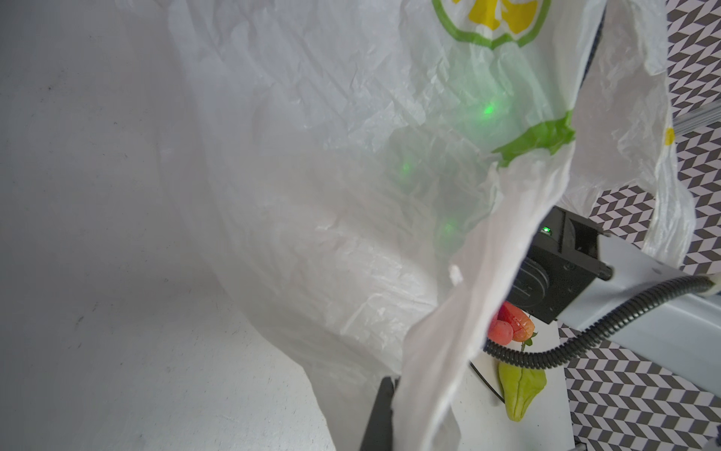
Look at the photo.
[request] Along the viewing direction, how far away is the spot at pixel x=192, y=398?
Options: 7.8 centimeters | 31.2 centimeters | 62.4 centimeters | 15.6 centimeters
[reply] 15.6 centimeters
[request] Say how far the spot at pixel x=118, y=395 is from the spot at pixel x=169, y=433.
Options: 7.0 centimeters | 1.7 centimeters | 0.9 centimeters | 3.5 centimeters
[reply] 3.5 centimeters
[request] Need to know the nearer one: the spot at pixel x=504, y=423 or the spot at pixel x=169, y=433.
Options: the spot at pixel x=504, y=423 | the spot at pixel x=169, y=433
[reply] the spot at pixel x=169, y=433
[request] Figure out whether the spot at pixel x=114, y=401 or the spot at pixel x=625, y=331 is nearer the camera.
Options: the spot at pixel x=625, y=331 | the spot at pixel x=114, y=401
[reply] the spot at pixel x=114, y=401
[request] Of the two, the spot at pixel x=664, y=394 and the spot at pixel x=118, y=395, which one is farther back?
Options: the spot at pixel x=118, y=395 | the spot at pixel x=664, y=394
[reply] the spot at pixel x=664, y=394
